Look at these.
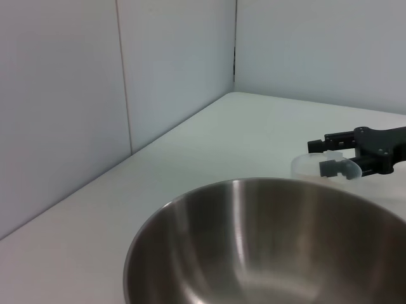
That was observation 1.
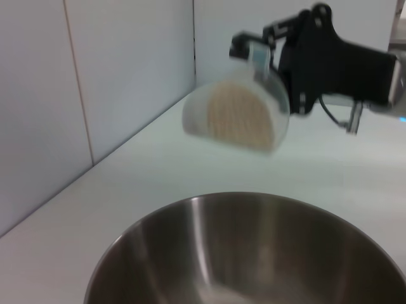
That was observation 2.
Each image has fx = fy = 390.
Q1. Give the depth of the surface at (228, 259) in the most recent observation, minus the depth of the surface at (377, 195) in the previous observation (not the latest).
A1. -0.129 m

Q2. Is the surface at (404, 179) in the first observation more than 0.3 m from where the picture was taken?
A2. yes

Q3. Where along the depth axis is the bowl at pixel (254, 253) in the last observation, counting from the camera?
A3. 0.366 m

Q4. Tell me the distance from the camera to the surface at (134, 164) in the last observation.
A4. 0.600 m

